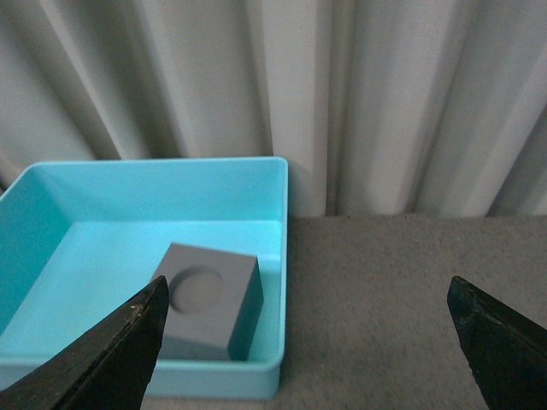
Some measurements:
Input: Tell me how much more distant the point at column 291, row 181 is than the point at column 67, row 43. A rough figure will do.
Output: 11 cm
Input: Checking: how far is the point at column 102, row 111 from my camera right now? A rough figure will do.
Output: 37 cm
Input: Which has more distance from the camera: the point at column 87, row 43 or the point at column 50, row 182?
Output: the point at column 50, row 182
Input: Which is at a greater distance from the camera, the point at column 51, row 249 or the point at column 30, row 343?
Output: the point at column 51, row 249
Input: Determine the distance from the point at column 50, row 182 to the point at column 87, row 43. A rough figure will do.
Output: 19 cm
Input: Can you measure the point at column 102, row 111 to the point at column 291, row 181? A rough figure will do.
Output: 23 cm
Input: How much is the distance from the point at column 30, row 343 to the point at column 67, row 43? A rough figure will do.
Output: 31 cm
